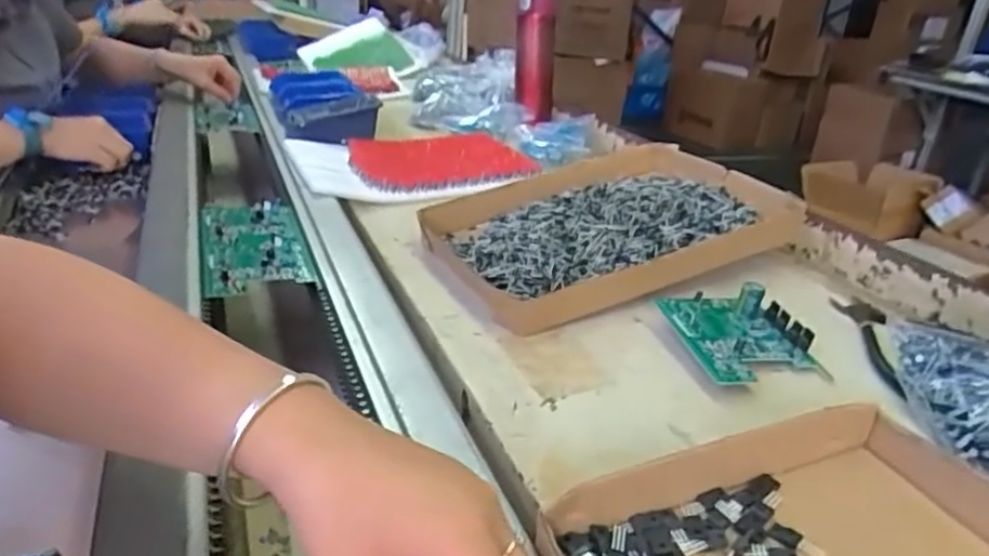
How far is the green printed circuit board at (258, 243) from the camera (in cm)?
70.9
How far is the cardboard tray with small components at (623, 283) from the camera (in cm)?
72.2
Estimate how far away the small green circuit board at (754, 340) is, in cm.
54.0
